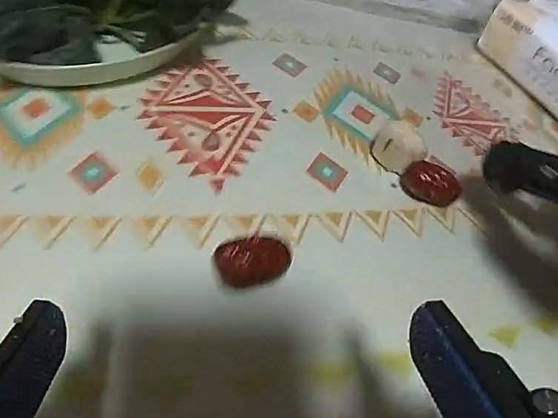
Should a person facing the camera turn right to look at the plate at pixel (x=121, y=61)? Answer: Yes
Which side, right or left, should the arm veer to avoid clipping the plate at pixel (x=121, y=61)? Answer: Right
